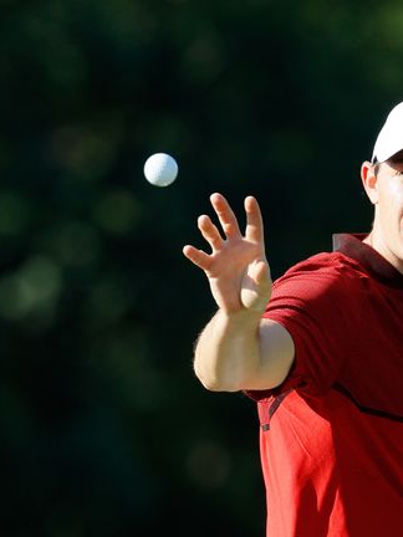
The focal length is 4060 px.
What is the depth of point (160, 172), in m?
10.883
